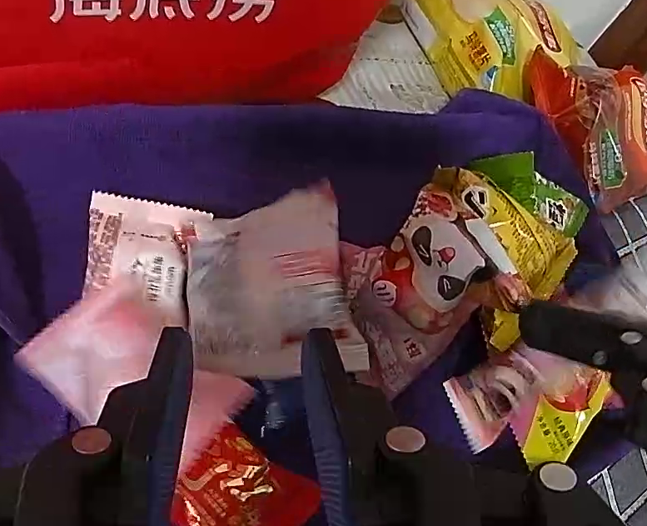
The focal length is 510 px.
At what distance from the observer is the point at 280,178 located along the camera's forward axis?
248 mm

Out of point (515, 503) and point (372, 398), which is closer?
point (515, 503)

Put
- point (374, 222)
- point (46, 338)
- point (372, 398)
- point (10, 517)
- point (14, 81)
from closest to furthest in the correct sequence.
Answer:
1. point (10, 517)
2. point (372, 398)
3. point (46, 338)
4. point (14, 81)
5. point (374, 222)

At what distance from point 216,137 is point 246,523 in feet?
0.54

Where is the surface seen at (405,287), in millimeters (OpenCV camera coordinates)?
(33, 10, 205)

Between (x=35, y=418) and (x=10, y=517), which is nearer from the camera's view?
(x=10, y=517)

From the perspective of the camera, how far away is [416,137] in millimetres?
276

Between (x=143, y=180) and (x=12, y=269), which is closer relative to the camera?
(x=12, y=269)

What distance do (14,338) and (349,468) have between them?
146 millimetres

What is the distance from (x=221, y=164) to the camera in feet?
0.77

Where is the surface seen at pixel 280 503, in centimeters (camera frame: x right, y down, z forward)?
(-1.3, 8.9, 17.4)

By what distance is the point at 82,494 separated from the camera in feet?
0.21

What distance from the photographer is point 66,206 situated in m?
0.20

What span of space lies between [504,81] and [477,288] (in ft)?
0.64

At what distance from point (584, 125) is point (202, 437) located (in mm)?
302

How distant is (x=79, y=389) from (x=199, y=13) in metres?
0.16

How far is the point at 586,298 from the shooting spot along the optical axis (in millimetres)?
202

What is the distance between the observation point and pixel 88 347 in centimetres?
16.8

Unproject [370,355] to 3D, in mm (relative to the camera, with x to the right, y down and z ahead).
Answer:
(21, 40, 222)

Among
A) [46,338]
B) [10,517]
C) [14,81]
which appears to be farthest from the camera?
[14,81]

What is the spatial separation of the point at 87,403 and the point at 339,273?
117 millimetres

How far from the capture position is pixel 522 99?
0.34 m

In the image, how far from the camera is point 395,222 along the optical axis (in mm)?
270
